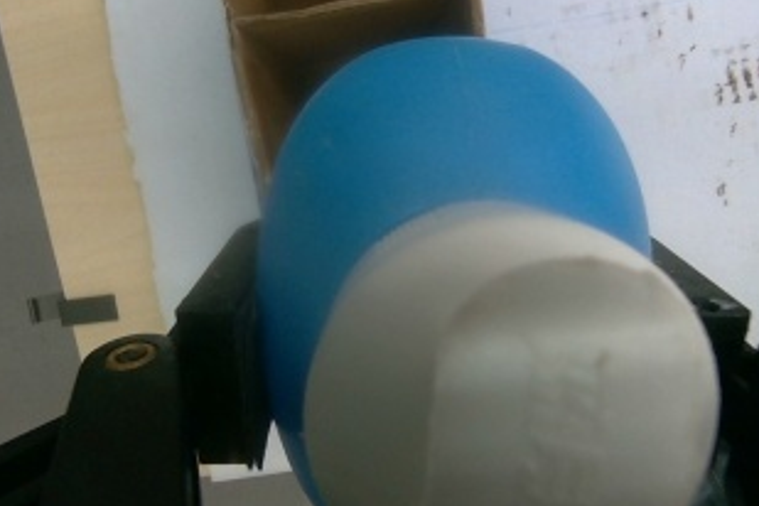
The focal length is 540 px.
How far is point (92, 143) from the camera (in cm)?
39.6
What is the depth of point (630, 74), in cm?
37.1
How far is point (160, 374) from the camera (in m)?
0.067
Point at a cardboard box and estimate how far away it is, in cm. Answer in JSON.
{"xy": [320, 11], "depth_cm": 20.8}
